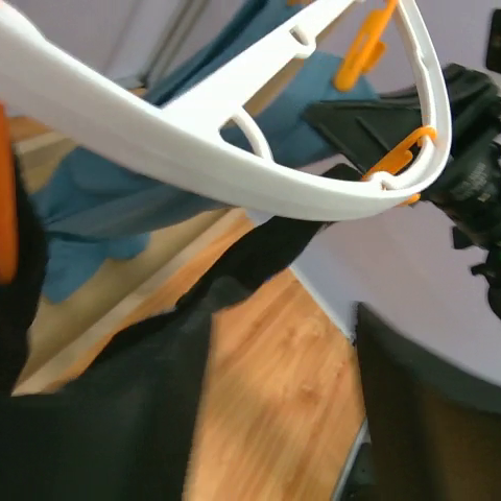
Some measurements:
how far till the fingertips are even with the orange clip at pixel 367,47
20.9 cm
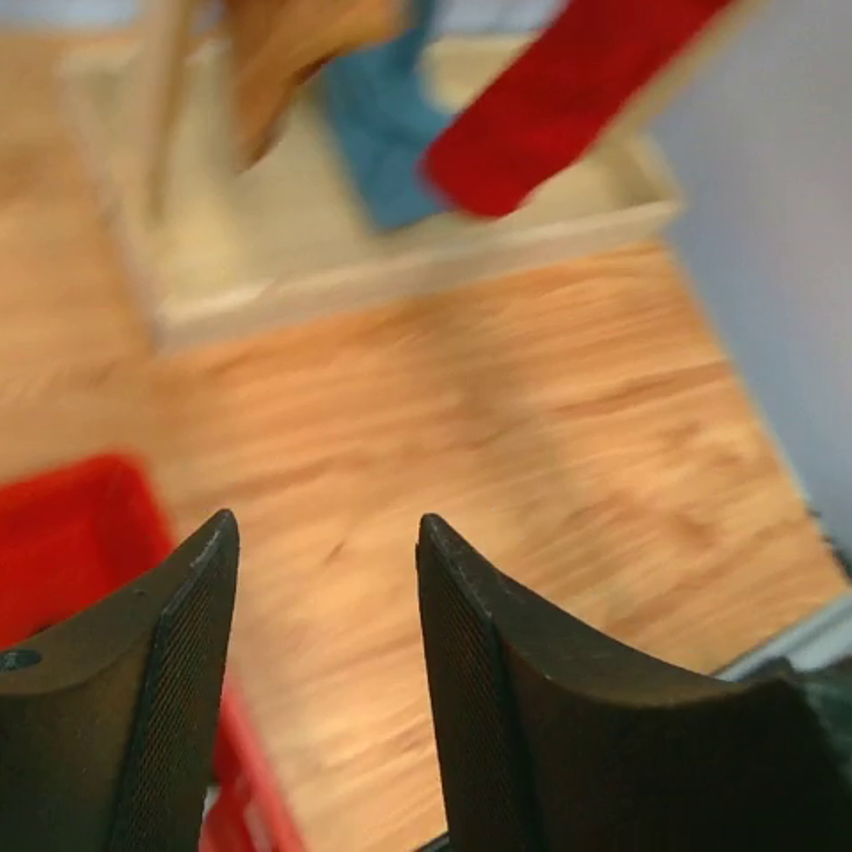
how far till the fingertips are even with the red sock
27.5 cm
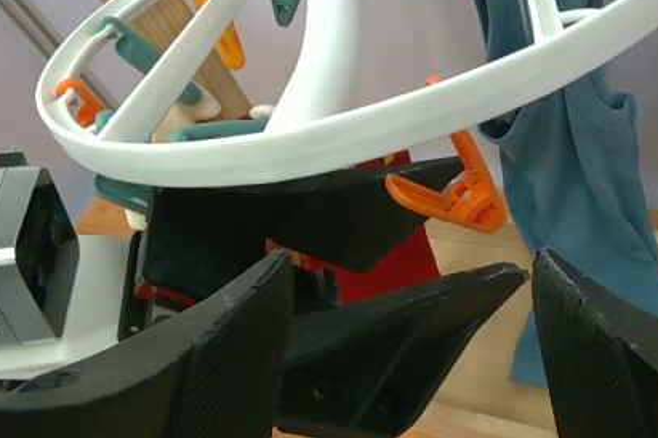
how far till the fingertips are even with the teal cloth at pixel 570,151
29.1 cm
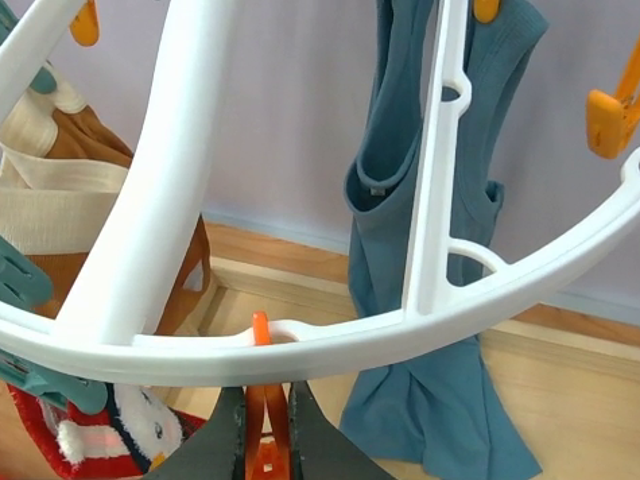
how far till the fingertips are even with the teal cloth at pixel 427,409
19.9 cm
